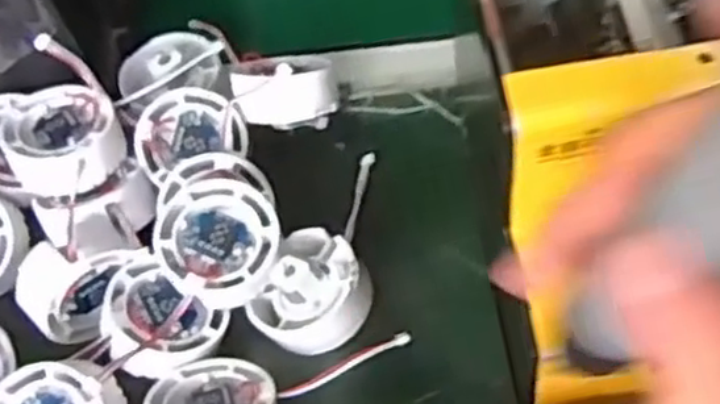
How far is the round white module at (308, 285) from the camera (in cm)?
41.1
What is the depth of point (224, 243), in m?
0.40
